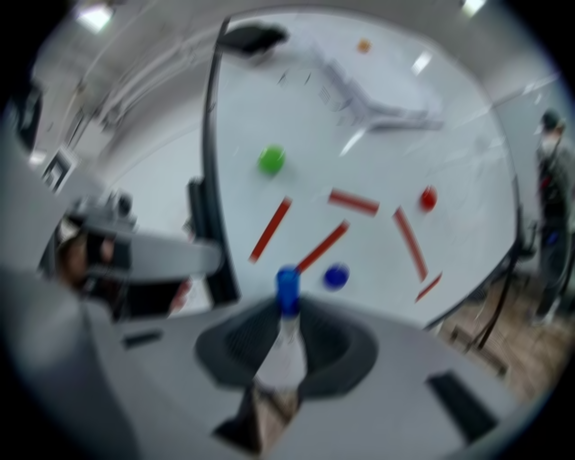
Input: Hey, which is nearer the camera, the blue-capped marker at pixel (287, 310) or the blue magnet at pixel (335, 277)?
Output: blue-capped marker
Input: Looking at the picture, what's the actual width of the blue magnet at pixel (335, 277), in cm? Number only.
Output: 3.0
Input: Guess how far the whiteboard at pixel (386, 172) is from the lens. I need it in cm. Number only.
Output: 14.5
